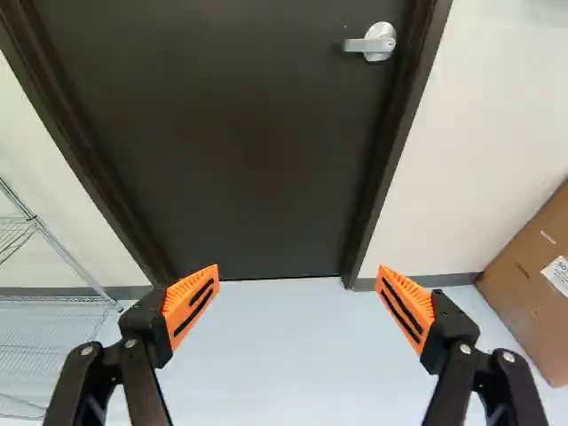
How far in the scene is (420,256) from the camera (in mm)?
998

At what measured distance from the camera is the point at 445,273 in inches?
42.96

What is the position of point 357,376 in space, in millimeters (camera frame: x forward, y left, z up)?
(836, -262, -619)

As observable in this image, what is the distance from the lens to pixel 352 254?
3.236 feet

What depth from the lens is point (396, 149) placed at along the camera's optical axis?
2.122 ft

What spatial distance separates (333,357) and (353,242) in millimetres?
495

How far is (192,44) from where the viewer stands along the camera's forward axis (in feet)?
1.744

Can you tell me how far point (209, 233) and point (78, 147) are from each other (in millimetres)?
511

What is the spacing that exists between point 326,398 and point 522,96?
3.824 feet

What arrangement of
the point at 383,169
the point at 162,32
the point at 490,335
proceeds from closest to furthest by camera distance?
the point at 162,32, the point at 383,169, the point at 490,335

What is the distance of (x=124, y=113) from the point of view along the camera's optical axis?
0.626m

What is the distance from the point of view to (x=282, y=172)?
77.5 centimetres

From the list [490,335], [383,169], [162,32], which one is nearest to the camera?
[162,32]

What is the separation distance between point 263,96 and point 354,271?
81.8 centimetres

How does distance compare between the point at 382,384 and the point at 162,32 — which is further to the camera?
the point at 382,384

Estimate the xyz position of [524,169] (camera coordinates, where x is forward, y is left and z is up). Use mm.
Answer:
(715, -813, 181)

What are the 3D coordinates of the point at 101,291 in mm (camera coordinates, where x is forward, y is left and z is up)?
(936, 855, -313)

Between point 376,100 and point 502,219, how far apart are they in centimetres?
75.0

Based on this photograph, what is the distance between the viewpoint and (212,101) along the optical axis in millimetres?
618

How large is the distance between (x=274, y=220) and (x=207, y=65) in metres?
0.569

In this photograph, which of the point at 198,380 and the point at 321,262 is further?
the point at 321,262

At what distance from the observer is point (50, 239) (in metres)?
0.721

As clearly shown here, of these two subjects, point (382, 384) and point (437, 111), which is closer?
point (437, 111)
